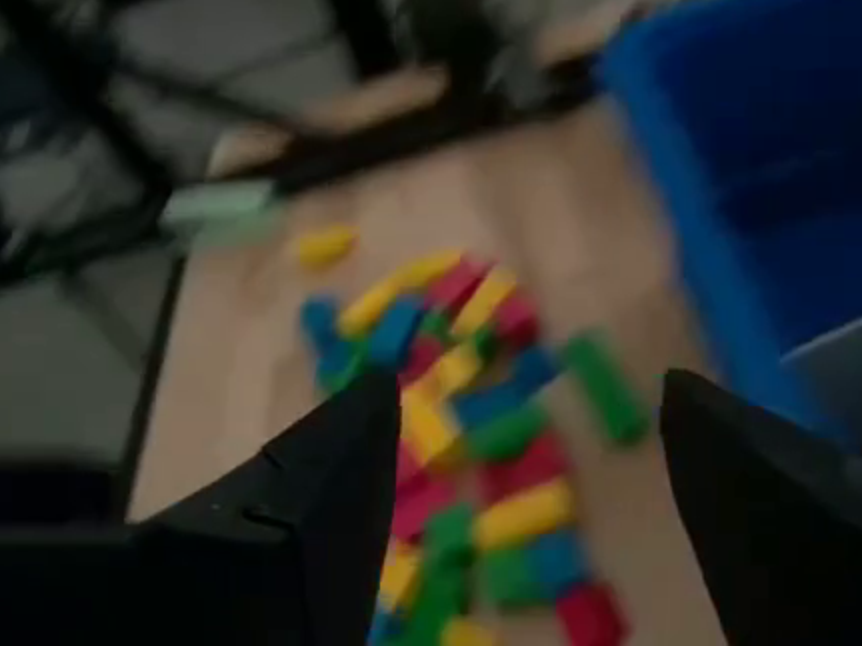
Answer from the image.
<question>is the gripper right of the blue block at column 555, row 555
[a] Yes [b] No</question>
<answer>b</answer>
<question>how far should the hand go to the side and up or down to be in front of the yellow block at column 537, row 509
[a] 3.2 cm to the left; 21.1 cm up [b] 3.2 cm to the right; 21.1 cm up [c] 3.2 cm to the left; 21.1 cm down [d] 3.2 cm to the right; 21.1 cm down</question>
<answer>d</answer>
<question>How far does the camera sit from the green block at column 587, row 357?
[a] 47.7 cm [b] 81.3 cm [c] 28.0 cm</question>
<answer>a</answer>
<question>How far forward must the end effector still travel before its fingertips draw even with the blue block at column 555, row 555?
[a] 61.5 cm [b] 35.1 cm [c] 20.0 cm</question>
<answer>c</answer>
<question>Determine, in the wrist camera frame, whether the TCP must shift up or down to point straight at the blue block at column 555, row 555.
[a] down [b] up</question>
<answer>a</answer>
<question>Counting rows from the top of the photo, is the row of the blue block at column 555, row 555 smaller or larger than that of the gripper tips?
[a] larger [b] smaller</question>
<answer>a</answer>
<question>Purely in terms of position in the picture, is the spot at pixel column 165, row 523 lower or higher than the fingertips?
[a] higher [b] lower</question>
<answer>b</answer>
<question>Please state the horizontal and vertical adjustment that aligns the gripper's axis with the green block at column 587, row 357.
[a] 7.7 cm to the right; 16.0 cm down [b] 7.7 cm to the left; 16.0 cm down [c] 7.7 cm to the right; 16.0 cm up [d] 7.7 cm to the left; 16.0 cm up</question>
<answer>a</answer>
